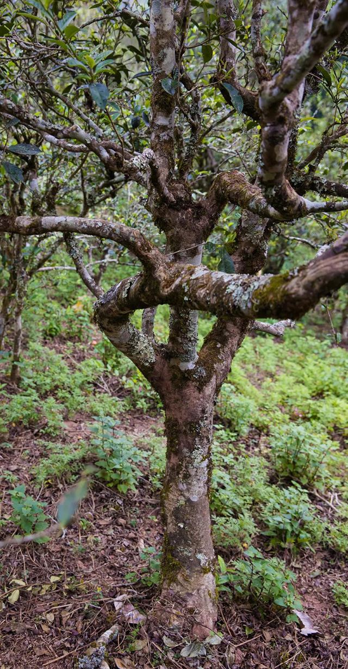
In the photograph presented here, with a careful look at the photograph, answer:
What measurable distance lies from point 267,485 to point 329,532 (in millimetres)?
605

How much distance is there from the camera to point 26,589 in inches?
86.0

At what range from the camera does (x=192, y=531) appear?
6.71ft

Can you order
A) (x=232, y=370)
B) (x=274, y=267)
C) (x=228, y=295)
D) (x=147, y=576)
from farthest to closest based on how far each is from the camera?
1. (x=274, y=267)
2. (x=232, y=370)
3. (x=147, y=576)
4. (x=228, y=295)

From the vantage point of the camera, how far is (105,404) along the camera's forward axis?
13.0 feet

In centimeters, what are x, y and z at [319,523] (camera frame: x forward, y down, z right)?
(310, 147, 113)

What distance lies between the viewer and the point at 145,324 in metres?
2.35

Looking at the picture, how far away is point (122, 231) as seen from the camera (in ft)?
5.17

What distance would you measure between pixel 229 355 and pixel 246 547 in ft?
4.95

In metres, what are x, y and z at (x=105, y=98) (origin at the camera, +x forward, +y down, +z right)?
(1.50, -0.88, -0.26)

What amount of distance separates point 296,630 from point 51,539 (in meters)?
1.55

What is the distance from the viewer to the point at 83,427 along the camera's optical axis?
380cm

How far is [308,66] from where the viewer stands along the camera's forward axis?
93 centimetres

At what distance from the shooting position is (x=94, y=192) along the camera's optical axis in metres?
3.25

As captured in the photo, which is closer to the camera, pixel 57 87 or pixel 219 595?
pixel 219 595

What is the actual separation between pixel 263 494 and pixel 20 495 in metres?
1.86

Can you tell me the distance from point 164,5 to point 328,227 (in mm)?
1570

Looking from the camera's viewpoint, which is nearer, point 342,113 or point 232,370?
point 342,113

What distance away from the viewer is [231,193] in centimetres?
183

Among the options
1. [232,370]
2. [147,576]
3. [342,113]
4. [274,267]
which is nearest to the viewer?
[342,113]

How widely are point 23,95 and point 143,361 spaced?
276 cm

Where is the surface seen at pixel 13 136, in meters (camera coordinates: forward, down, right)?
(3.25, -1.62, -1.31)

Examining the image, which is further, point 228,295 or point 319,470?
point 319,470
